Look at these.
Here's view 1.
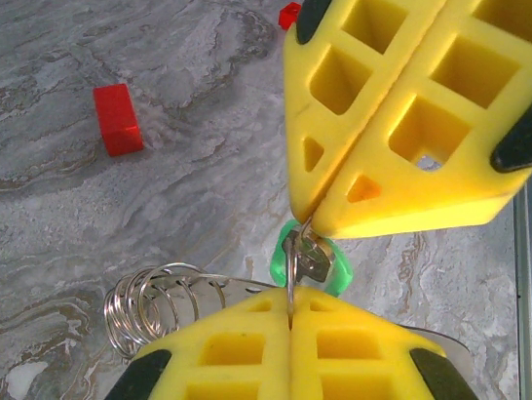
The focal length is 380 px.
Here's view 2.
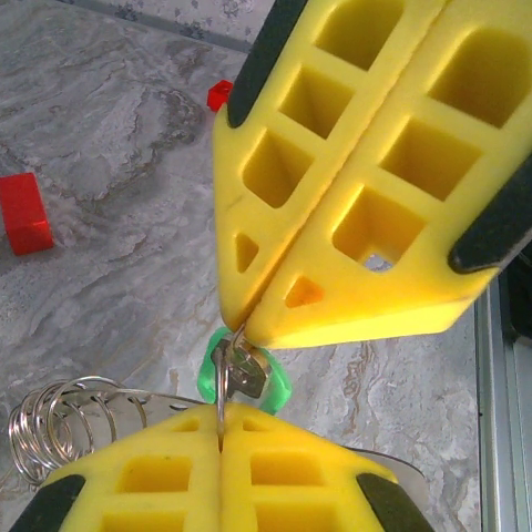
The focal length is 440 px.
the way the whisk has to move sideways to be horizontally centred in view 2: right.
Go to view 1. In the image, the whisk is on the left.
